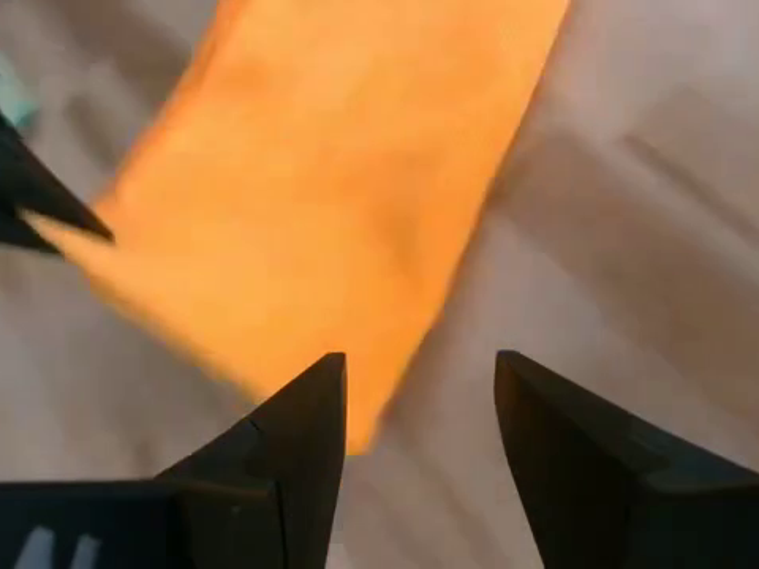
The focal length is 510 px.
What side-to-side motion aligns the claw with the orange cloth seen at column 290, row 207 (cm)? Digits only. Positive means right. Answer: -4.8
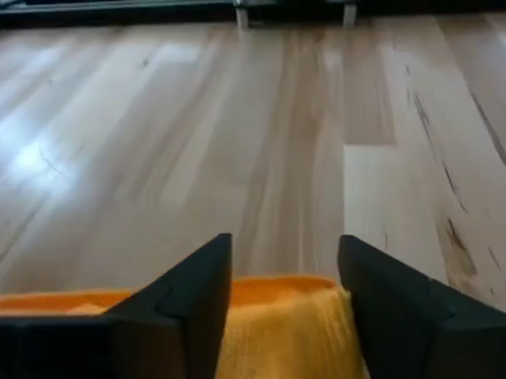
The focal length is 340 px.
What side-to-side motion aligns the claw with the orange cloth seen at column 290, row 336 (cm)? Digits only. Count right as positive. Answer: -0.1
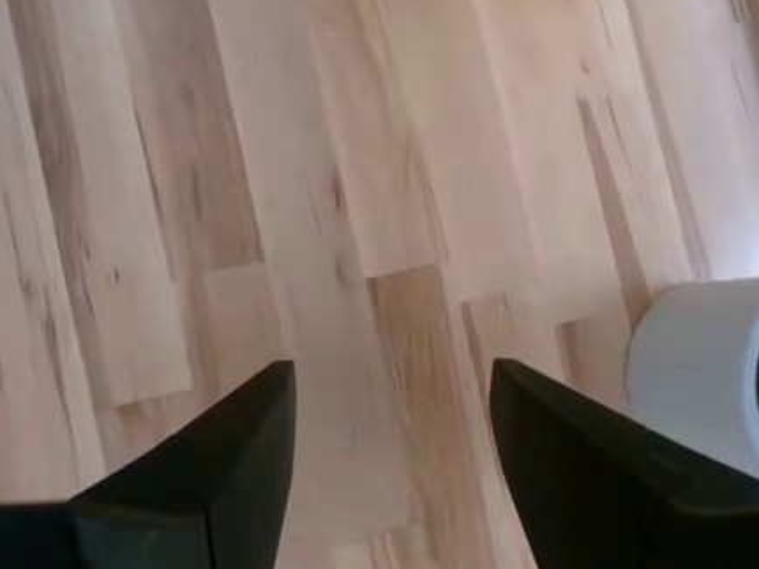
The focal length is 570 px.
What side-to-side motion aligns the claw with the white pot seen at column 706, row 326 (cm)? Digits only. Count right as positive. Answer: 15.1
